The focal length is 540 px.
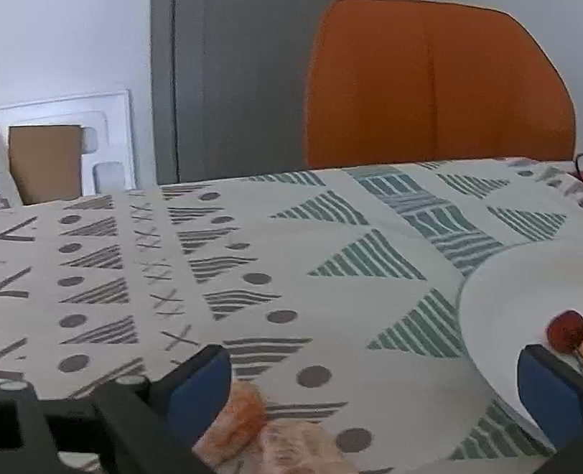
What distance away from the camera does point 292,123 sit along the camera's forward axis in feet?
5.67

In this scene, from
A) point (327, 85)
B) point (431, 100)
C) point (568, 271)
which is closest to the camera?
point (568, 271)

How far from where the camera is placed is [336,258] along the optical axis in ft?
1.25

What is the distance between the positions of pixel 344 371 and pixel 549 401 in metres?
0.18

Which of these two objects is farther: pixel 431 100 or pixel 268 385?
pixel 431 100

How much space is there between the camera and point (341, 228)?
0.42 meters

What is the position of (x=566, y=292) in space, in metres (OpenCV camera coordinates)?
(0.179, 0.038, 0.316)

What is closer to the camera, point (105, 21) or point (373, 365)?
point (373, 365)

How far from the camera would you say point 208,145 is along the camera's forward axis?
1.69 m

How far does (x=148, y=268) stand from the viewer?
369 mm

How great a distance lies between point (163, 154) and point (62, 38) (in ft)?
1.64

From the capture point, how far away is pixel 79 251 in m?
0.39

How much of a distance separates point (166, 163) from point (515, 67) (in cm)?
117.6

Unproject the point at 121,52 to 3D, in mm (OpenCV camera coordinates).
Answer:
(-528, -547, 1494)

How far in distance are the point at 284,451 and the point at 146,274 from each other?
18.5 cm

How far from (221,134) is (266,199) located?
1269mm

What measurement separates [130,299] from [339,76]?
1.566 feet

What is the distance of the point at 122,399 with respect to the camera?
0.302ft

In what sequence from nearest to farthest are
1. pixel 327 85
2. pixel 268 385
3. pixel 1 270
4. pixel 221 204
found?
pixel 268 385
pixel 1 270
pixel 221 204
pixel 327 85

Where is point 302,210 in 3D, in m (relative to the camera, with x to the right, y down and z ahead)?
(0.009, -0.022, 0.447)

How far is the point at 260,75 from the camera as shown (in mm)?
1631

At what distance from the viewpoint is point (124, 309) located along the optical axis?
0.33m
